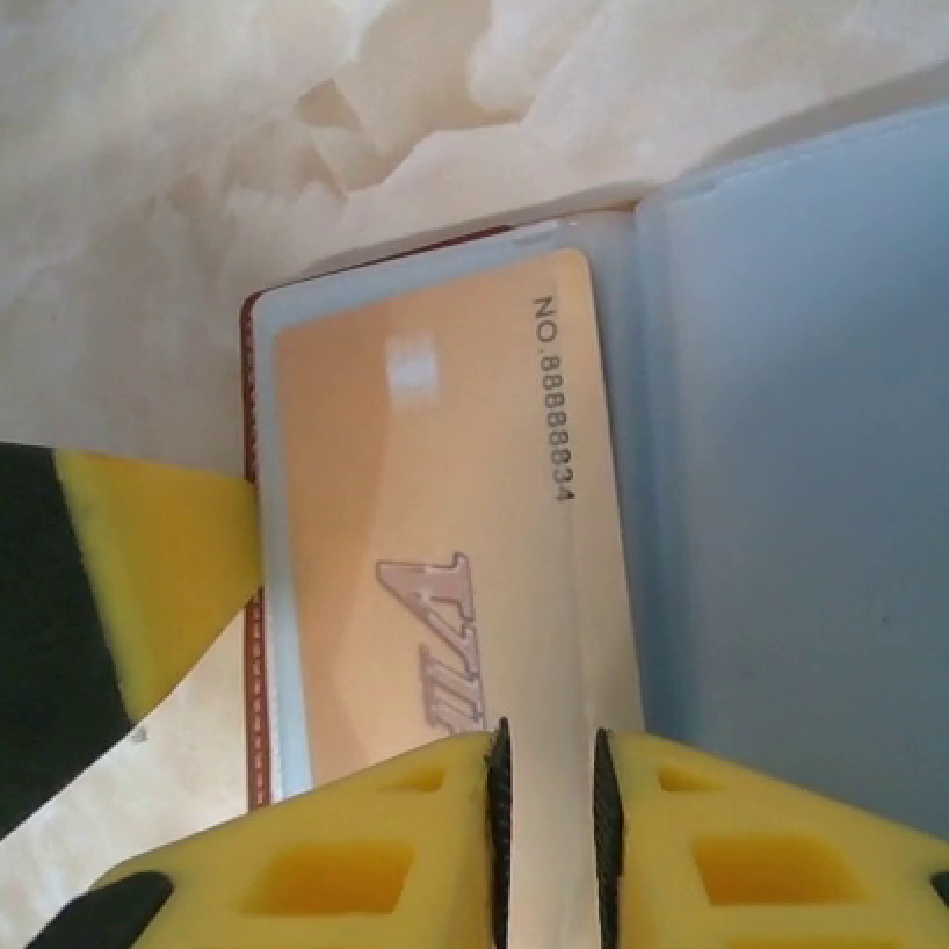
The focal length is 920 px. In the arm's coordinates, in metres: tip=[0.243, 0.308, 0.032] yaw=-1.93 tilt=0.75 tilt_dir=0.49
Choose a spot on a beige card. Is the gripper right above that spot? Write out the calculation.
Beige card: pixel (458, 560)
Spot straight below the gripper: (636, 733)
Gap right in the image ≈ -0.025 m
Gap up in the image ≈ 0.019 m
Image right, in the arm's axes = (cos(yaw), sin(yaw)) = (cos(-1.93), sin(-1.93)) = (-0.352, -0.936)
Image up, in the arm's axes = (-sin(yaw), cos(yaw)) = (0.936, -0.352)
Move = gap right × image right + gap up × image up = -0.025 × (-0.352, -0.936) + 0.019 × (0.936, -0.352) = (0.027, 0.017) m
New position = tip + move = (0.243, 0.308) + (0.027, 0.017) = (0.270, 0.325) m
Length of the move = √(0.027² + 0.017²) = 0.032 m
Lined up (within 0.02 m)? 0.032 ≥ 0.02, so no
